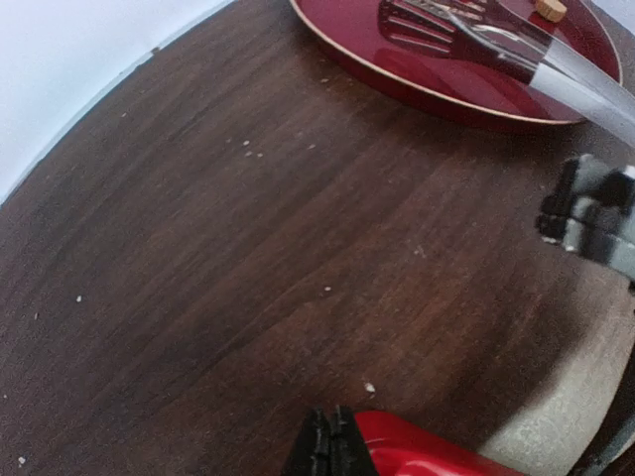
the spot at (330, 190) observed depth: 18.1 centimeters
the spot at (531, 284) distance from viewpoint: 16.3 centimeters
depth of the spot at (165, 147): 19.5 centimeters
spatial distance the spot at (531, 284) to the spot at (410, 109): 12.9 centimeters
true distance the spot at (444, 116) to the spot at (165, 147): 18.0 centimeters
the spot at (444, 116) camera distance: 18.9 centimeters
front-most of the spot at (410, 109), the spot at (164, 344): The spot at (164, 344)
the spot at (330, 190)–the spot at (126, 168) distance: 13.8 centimeters
